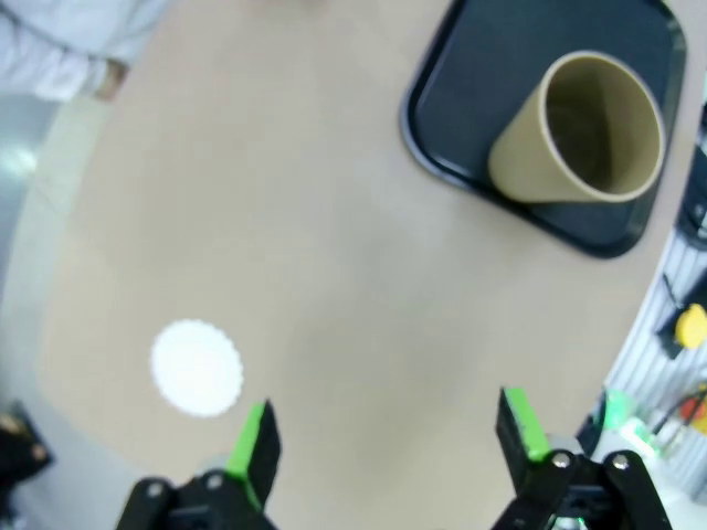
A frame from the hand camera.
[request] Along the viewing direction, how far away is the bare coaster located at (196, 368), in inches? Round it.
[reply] 15 in
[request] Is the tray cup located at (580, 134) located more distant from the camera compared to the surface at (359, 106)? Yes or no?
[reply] no
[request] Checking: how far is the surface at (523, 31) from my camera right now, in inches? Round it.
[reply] 13 in
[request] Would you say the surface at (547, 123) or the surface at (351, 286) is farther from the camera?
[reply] the surface at (351, 286)
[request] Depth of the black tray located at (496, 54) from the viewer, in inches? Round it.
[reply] 13 in
